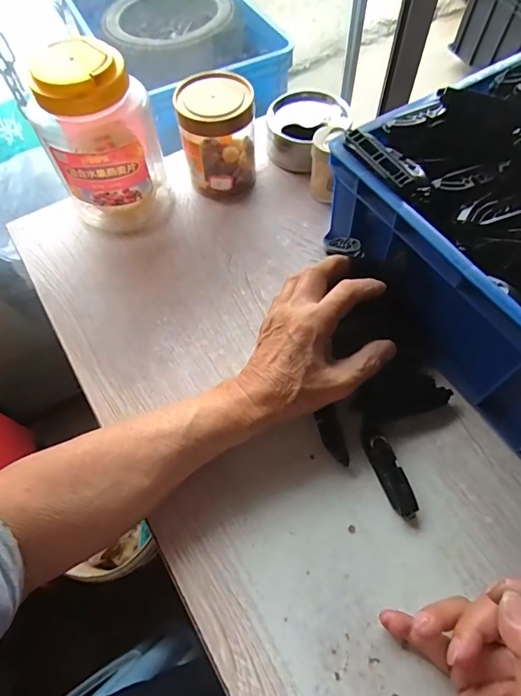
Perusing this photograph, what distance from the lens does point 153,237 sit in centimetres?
50.0

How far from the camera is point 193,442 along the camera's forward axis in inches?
12.77

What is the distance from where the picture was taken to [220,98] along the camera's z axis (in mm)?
454

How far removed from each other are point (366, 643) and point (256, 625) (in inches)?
3.19

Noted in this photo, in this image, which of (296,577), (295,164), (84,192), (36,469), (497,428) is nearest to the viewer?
(36,469)

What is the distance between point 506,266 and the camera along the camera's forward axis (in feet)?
1.063

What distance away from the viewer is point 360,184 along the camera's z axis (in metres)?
0.368

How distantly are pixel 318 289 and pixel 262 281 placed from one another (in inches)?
4.53

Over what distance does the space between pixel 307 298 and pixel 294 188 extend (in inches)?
9.31

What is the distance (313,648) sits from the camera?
1.008 feet

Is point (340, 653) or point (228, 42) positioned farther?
point (228, 42)

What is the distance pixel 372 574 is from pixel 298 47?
235.0 centimetres

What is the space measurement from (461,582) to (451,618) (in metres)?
0.047

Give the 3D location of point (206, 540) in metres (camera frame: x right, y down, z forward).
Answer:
(-0.044, 0.156, 0.343)

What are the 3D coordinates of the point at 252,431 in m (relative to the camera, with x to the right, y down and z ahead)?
(-0.006, 0.066, 0.336)

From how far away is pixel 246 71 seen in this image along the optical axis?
0.965 m

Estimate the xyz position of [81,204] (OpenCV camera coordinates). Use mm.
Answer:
(-211, -169, 498)

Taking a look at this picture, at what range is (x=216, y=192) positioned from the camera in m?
0.519

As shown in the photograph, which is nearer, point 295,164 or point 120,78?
point 120,78

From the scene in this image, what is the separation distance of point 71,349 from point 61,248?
13.9cm

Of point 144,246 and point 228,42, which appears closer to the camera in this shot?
point 144,246

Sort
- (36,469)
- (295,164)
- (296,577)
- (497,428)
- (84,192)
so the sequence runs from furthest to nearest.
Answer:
(295,164)
(84,192)
(497,428)
(296,577)
(36,469)

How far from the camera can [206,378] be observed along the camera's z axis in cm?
41.2
